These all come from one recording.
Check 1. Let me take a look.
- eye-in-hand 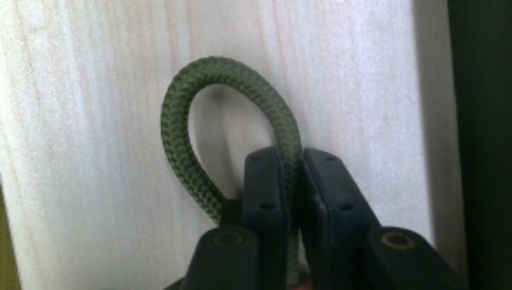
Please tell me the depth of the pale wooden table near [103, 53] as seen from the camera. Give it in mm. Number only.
108
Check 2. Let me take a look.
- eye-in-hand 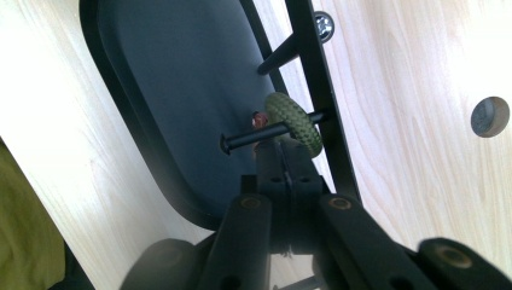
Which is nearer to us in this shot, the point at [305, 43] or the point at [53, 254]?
point at [305, 43]
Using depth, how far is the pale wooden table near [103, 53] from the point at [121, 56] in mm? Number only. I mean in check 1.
5
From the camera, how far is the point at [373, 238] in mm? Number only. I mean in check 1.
68
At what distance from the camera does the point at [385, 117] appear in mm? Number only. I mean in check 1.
108
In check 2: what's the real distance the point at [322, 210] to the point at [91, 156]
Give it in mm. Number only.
284
